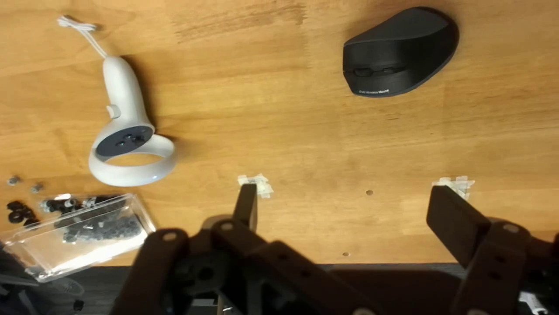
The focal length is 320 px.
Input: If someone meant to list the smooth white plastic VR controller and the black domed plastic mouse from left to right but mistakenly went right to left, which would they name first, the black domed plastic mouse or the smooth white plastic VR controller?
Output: the black domed plastic mouse
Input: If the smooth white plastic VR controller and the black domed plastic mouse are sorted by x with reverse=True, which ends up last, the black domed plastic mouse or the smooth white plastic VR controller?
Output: the smooth white plastic VR controller
